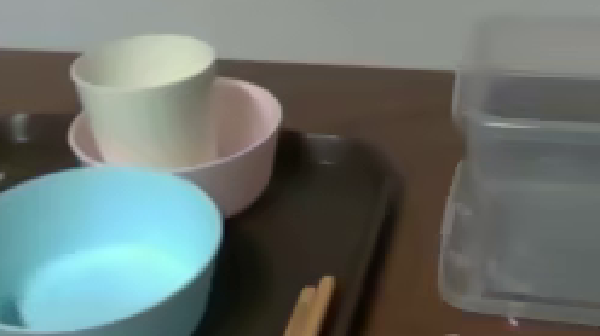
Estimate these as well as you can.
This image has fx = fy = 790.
Would the small white cup go between two walls 38 millimeters apart? -> No.
Need depth of the light blue bowl from the camera. -> 388 millimeters.
Along the viewing direction, how far away is the small white cup? -> 395 millimeters.
